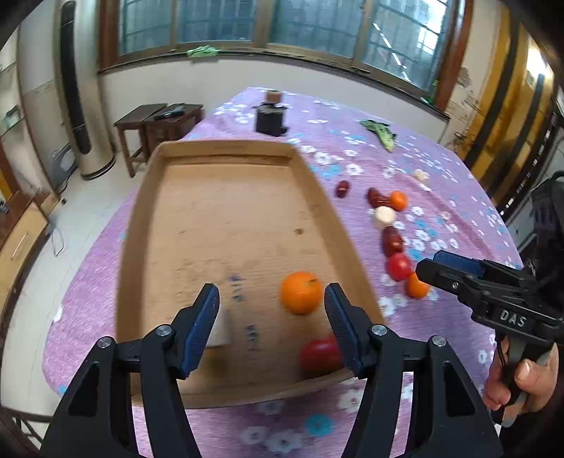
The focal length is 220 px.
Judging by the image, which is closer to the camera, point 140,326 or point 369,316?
point 140,326

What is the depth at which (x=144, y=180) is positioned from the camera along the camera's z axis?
0.682ft

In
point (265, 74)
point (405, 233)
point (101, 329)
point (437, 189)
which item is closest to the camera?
point (101, 329)

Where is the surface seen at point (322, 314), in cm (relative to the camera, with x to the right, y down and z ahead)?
(4.6, 7.6, 18.4)

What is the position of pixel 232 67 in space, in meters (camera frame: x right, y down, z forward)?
(-0.245, -1.037, 1.070)

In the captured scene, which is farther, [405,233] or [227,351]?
[405,233]

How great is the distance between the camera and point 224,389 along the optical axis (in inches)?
5.06

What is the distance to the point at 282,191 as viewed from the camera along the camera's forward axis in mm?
287

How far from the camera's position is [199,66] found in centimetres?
106.4

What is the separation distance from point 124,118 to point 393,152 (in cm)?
155.1

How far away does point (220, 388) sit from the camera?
12.9 centimetres

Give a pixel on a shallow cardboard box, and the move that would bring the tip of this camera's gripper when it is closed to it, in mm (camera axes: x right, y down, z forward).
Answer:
[225, 165], offset (-66, -131, 173)

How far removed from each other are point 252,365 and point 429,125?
5.596 ft

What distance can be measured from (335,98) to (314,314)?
1.38 meters

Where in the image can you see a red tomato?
(319,354)

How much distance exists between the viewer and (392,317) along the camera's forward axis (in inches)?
7.47

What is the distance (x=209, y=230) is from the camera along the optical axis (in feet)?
0.73

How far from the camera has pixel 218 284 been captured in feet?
0.60

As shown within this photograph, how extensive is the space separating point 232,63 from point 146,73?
676 mm
